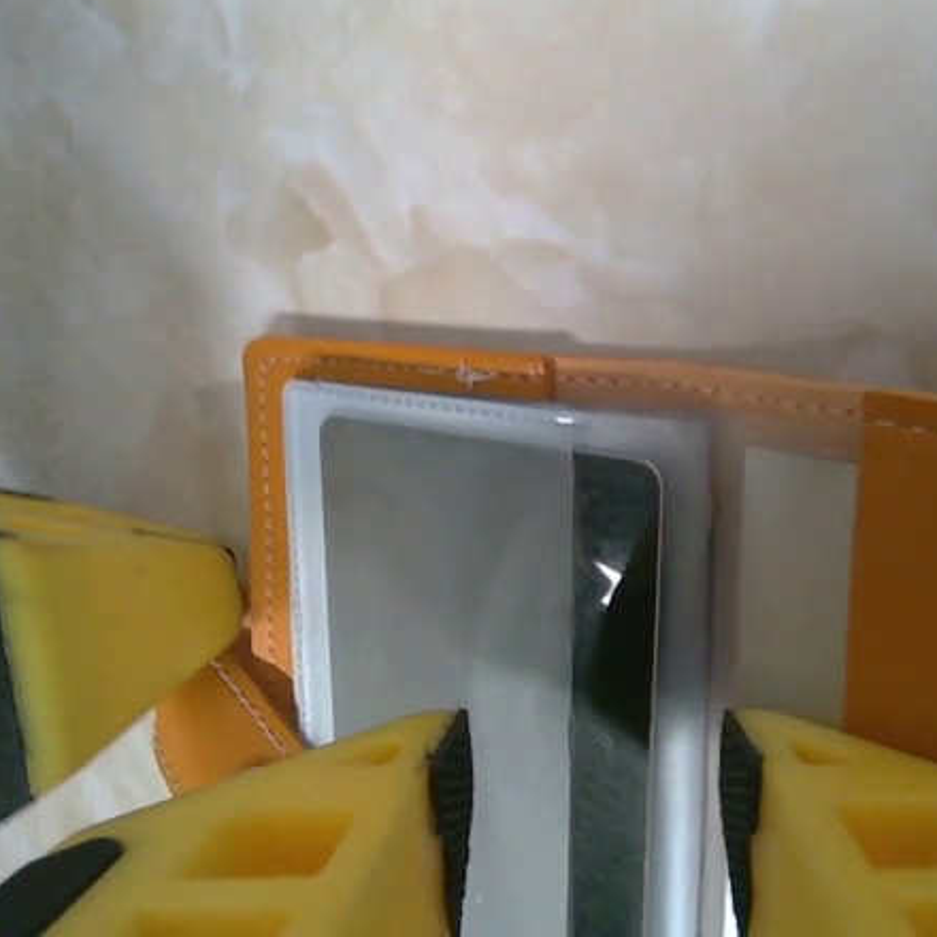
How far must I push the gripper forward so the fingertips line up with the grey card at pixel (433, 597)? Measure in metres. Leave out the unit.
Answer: 0.024
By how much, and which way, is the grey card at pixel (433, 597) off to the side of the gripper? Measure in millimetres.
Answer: left: 22
